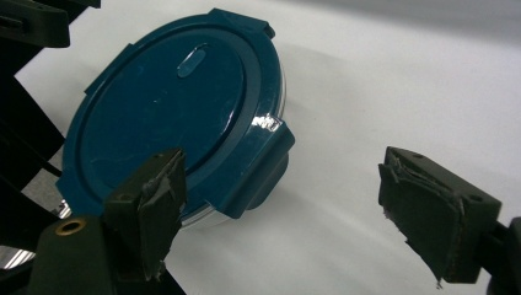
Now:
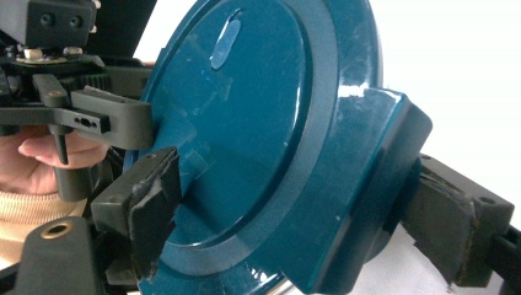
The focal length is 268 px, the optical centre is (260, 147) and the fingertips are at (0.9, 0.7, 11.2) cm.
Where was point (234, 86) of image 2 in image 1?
[192, 93]
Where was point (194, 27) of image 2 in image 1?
[164, 40]
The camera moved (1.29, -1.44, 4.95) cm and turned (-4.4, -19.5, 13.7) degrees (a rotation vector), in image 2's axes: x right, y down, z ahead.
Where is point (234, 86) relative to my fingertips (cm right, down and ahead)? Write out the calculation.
Same point in image 1: (192, 93)
Lens distortion: small
Corrected for the turn = (192, 93) rotated by (4.4, 19.5, -13.7) degrees = (270, 80)
Disparity in x = 270 - 234 = 36 px
Pixels from centre = 270 - 260 = 10 px
Depth = (focal length * move right - pixels from centre * move ahead) / disparity = (268 * 1.29 - 10 * 4.95) / 36 = (345.72 - 49.5) / 36 = 296.22 / 36 = 8.2 cm
Right of the camera = (x - centre x) * depth / focal length = (234 - 260) * 8.2 / 268 = -0.8 cm
Down from the camera = (y - centre y) * depth / focal length = (86 - 147) * 8.2 / 268 = -1.9 cm
Offset = (right, down, depth) - fingertips = (-0.8, -1.9, 8.2) - (0.9, 0.7, 11.2) = (-1.7, -2.6, -3.0) cm
Would closing now pinch that exact spot? no
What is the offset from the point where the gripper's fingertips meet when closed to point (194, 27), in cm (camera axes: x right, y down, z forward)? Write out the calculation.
Same point in image 1: (164, 40)
Lens distortion: small
Corrected for the turn = (164, 40) rotated by (4.4, 19.5, -13.7) degrees = (233, 39)
Disparity in x = 233 - 194 = 39 px
Pixels from centre = 233 - 260 = -27 px
Depth = (focal length * move right - pixels from centre * move ahead) / disparity = (268 * 1.29 - (-27) * 4.95) / 39 = (345.72 - (-133.65)) / 39 = 479.37 / 39 = 12.3 cm
Right of the camera = (x - centre x) * depth / focal length = (194 - 260) * 12.3 / 268 = -3.0 cm
Down from the camera = (y - centre y) * depth / focal length = (27 - 147) * 12.3 / 268 = -5.5 cm
Offset = (right, down, depth) - fingertips = (-3.0, -5.5, 12.3) - (0.9, 0.7, 11.2) = (-3.9, -6.2, 1.1) cm
Would closing now pinch that exact spot? no
